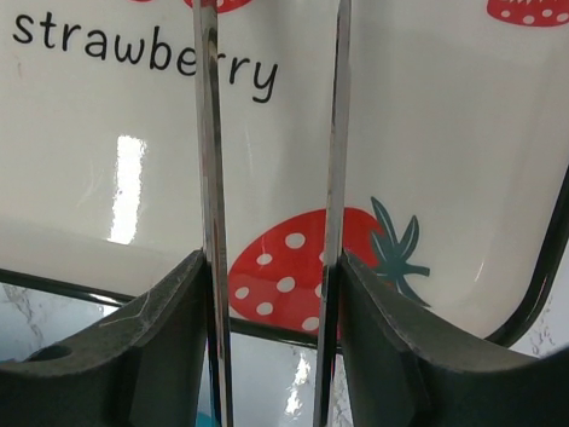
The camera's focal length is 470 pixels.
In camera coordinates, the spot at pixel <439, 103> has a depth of 19 cm.
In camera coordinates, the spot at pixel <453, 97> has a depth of 19 cm.
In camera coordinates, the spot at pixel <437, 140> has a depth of 19 cm.
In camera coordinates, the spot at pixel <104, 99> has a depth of 19 cm.
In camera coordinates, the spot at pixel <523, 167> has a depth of 19 cm.
